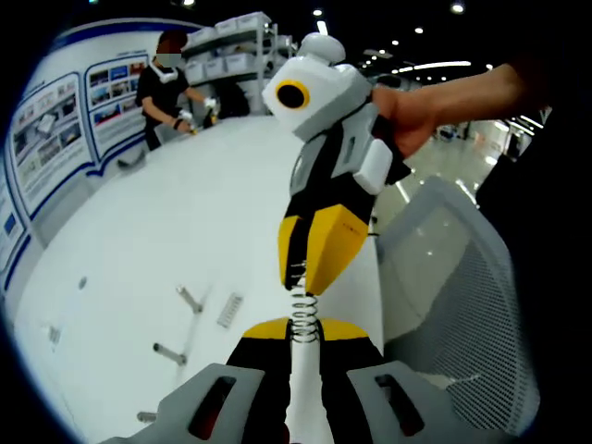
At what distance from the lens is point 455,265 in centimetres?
18.9

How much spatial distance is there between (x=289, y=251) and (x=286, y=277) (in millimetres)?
17

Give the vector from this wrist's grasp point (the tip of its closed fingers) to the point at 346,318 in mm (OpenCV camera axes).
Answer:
(57, 61, 115)

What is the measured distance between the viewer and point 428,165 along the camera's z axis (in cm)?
266.0

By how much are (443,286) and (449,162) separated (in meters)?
4.129

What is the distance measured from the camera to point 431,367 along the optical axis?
14.7 cm

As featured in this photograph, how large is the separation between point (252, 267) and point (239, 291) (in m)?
0.047

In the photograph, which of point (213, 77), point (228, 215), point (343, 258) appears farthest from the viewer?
point (213, 77)

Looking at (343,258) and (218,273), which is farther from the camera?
(218,273)

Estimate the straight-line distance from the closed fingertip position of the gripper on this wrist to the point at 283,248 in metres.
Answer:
0.048

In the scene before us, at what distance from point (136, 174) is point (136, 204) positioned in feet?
1.179

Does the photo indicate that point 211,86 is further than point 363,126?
Yes

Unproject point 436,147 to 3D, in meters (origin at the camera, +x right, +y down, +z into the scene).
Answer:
(3.249, -1.883, 3.573)

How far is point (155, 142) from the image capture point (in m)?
1.010

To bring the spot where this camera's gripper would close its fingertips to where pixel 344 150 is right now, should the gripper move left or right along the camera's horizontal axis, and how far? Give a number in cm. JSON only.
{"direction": "right", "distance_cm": 2.6}

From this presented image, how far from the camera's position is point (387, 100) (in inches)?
5.17

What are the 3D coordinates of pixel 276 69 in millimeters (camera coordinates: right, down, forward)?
(-356, -2372, 2262)

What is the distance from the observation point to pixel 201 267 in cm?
29.0

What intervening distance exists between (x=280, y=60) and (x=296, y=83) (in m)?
3.464

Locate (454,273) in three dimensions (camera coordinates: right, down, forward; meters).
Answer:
(0.196, 0.059, 0.186)

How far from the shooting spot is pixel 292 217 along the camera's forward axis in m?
0.134

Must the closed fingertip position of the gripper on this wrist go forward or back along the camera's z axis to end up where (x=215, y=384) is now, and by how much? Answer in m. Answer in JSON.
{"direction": "back", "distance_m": 0.070}

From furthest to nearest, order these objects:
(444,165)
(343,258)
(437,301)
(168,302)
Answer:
(444,165)
(168,302)
(437,301)
(343,258)

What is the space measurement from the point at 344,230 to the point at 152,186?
690 mm

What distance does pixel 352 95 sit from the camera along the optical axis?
11.3cm

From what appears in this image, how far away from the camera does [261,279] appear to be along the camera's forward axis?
0.278 m

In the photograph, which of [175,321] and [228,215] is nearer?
[175,321]
